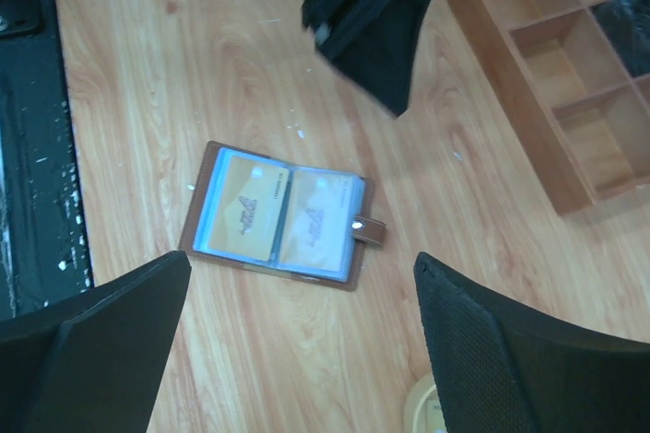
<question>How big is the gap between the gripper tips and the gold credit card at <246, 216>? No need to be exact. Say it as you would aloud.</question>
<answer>Twenty-one centimetres</answer>
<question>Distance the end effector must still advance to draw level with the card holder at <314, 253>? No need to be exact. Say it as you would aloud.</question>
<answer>Eleven centimetres</answer>
